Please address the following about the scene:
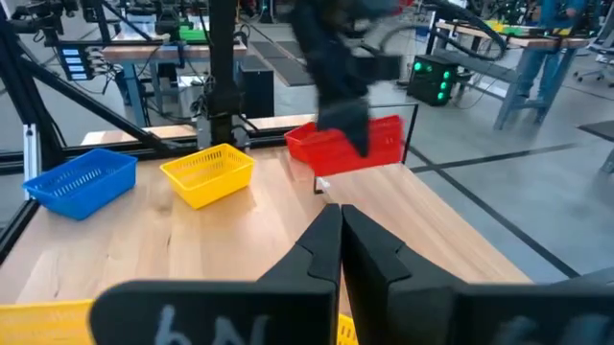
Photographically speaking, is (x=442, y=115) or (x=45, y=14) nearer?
(x=45, y=14)

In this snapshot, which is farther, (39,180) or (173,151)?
(173,151)

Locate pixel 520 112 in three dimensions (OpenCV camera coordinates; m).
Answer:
(2.524, -0.682, 3.613)

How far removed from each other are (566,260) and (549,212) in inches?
17.88

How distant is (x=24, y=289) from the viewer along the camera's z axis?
16.82 inches

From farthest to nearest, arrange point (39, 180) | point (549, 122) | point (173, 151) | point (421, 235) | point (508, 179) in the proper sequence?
point (549, 122)
point (508, 179)
point (173, 151)
point (39, 180)
point (421, 235)

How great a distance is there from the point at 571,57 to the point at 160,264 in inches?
156.84

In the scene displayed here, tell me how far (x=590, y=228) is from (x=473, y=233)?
6.794 feet

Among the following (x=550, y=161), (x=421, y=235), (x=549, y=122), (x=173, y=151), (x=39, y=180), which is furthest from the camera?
(x=549, y=122)

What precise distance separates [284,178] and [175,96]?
3.274 meters

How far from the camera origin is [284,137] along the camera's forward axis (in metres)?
0.827

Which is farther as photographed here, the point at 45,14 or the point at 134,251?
the point at 45,14

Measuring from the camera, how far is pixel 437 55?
3.806 m

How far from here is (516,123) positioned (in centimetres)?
333.3

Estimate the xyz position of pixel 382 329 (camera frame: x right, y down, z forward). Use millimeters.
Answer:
(16, 34, 65)

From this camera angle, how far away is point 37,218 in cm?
55.4

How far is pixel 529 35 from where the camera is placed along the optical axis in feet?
9.493

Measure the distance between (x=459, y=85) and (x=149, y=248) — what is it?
13.751 ft

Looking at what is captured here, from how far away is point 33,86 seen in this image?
2.011 ft

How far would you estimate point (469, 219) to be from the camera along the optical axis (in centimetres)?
193.6

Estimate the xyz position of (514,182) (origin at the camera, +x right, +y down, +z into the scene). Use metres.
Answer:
(1.582, 0.091, 2.330)

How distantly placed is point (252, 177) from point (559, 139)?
3515 mm

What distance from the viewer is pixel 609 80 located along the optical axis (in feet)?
16.046
